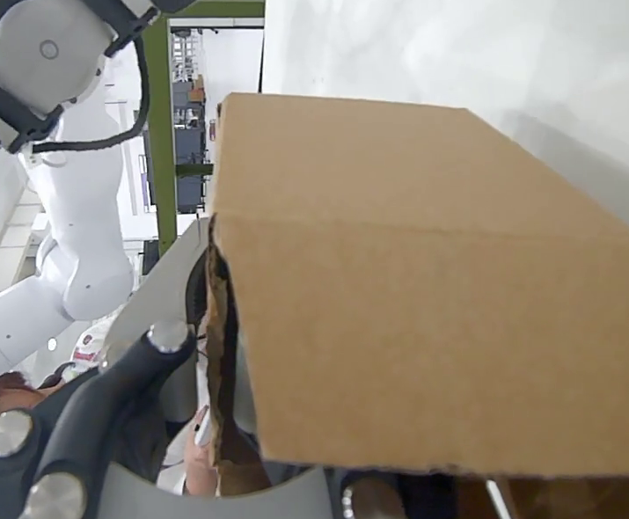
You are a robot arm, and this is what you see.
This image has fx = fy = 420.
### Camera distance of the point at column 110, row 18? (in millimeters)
~163 mm

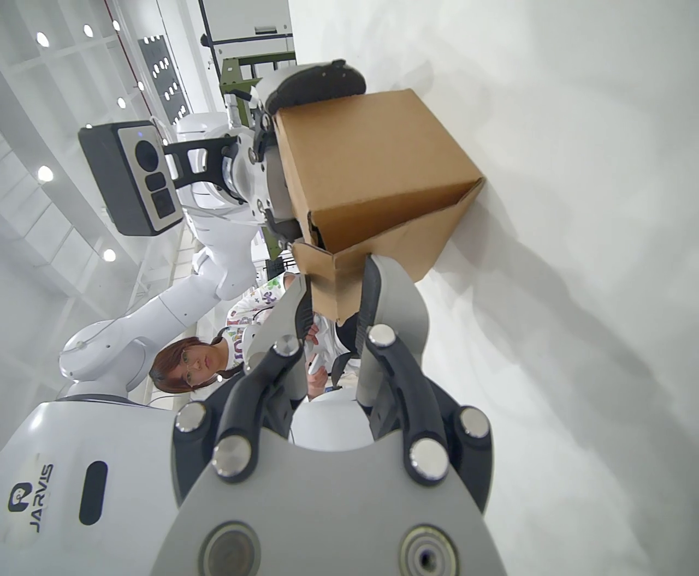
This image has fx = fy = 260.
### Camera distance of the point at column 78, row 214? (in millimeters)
~3743 mm

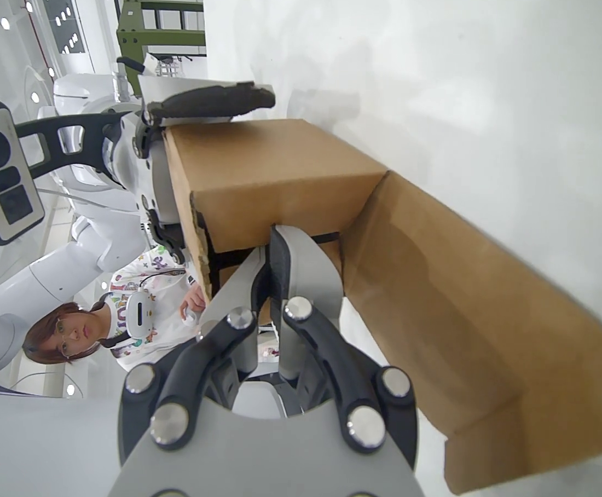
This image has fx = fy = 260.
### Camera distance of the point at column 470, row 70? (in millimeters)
~67 mm

